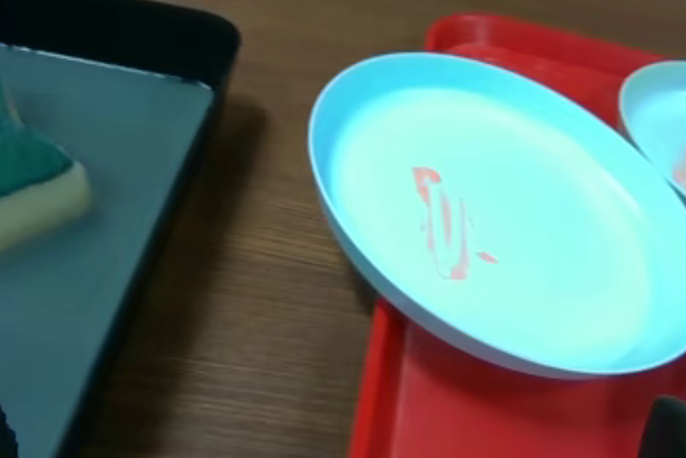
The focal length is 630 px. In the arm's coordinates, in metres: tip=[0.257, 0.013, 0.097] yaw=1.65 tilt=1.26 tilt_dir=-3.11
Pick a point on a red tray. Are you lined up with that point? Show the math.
Red tray: at (493, 451)
Spot straight below the gripper: below the image
Offset right in the image ≈ 0.074 m
Offset up in the image ≈ 0.052 m
Image right, in the arm's axes = (cos(yaw), sin(yaw)) = (cos(1.65), sin(1.65)) = (-0.079, 0.997)
Image up, in the arm's axes = (-sin(yaw), cos(yaw)) = (-0.997, -0.079)
Move = offset right * image right + offset up * image up = 0.074 * (-0.079, 0.997) + 0.052 * (-0.997, -0.079) = (-0.058, 0.070) m
Target = tip + move = (0.257, 0.013) + (-0.058, 0.070) = (0.199, 0.083) m
Length of the move = sqrt((-0.058)^2 + 0.070^2) = 0.091 m
Lined up (within 0.02 m)? 0.091 >= 0.02, so no
